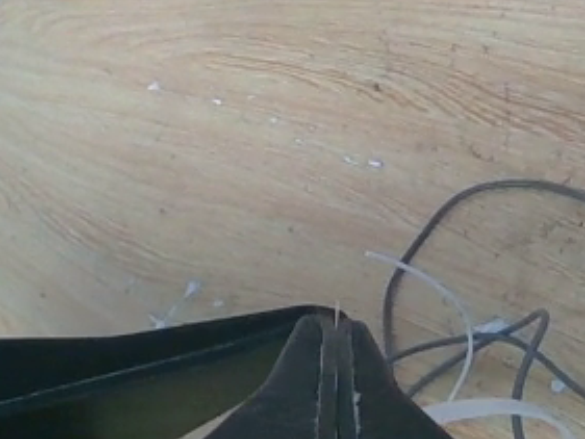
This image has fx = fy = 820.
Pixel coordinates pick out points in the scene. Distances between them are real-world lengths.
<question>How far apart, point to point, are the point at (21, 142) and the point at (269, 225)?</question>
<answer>~0.284 m</answer>
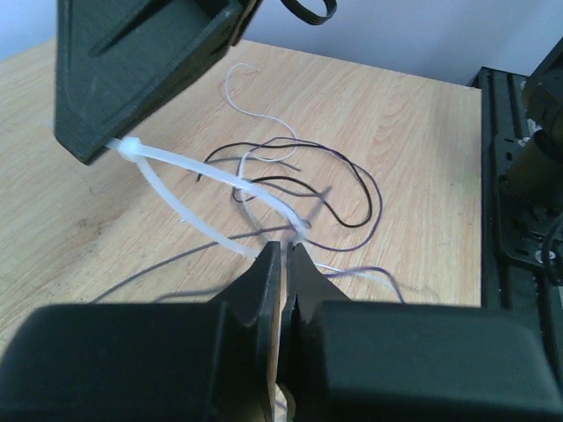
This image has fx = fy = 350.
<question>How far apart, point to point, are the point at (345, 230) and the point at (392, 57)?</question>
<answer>~0.435 m</answer>
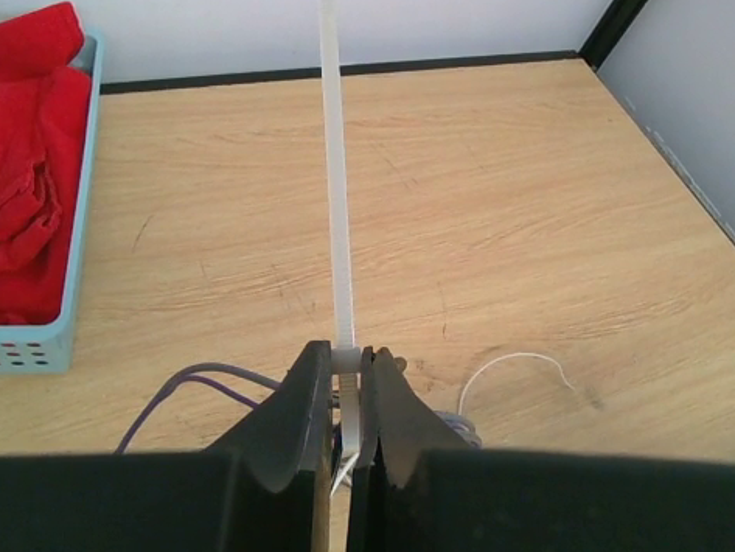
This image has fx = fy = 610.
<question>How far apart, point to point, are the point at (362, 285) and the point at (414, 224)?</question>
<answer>~0.095 m</answer>
